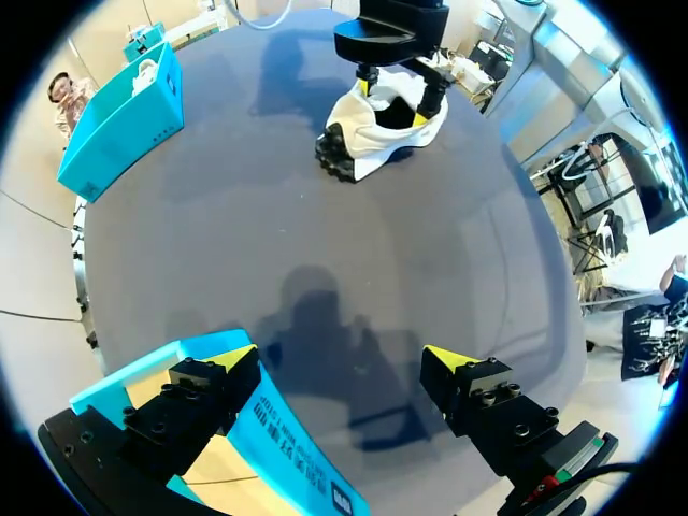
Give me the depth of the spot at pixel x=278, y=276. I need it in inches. Maybe 11.0 inches.
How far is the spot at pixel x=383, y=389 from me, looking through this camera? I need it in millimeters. Close to 263 millimeters.
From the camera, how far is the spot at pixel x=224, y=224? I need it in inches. Approximately 11.3 inches.
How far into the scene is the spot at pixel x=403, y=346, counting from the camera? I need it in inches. Around 10.9 inches.
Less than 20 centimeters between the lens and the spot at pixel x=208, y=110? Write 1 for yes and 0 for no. 0
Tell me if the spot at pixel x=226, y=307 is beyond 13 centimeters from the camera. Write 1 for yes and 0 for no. 1
